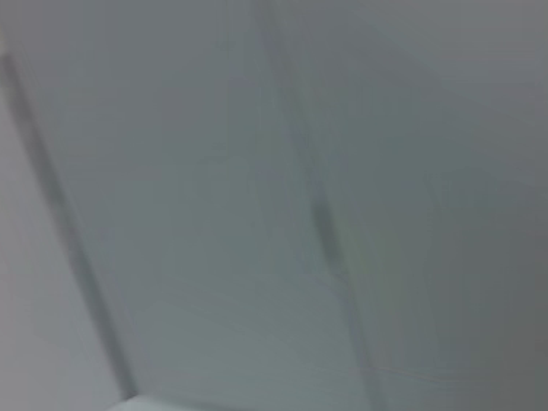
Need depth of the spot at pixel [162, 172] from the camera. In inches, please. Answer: 32.0 inches.
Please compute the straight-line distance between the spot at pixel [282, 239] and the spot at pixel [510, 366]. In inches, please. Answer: 8.7 inches.
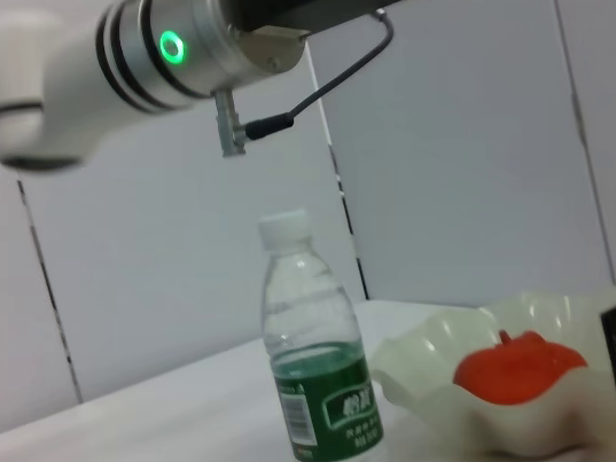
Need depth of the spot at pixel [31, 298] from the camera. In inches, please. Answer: 32.1 inches.
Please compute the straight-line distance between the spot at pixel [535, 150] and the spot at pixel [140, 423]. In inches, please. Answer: 18.5 inches.
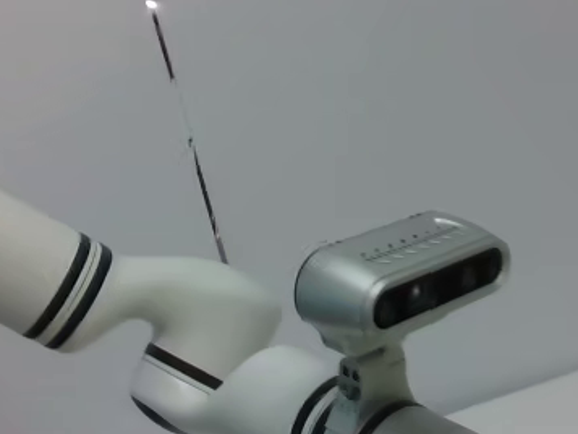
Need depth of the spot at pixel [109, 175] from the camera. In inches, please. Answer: 34.1 inches.
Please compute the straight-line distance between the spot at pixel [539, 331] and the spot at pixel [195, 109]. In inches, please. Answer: 15.1 inches.
